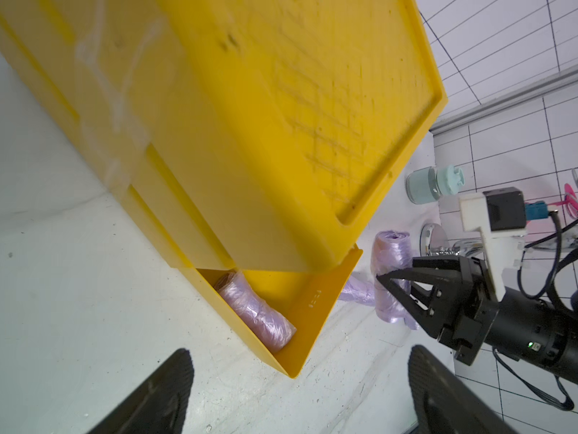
(1) Tell me how far into the scene pixel (433, 356) sits, measured from the camera. Round it.
Solution: 3 in.
(2) Can you tell me whether pixel (370, 84) or pixel (232, 114) is closer to the camera?
Solution: Pixel (232, 114).
(3) Depth to pixel (327, 119), please. Round it.
Solution: 4 in.
(4) how far pixel (305, 231) from pixel (370, 84)
Round it.
Solution: 3 in.
(5) Let me check the distance from pixel (232, 114) to pixel (349, 238). Round it.
Solution: 2 in.
(6) What's the z-distance of pixel (36, 342) from the camera? Round it.
Solution: 7 in.
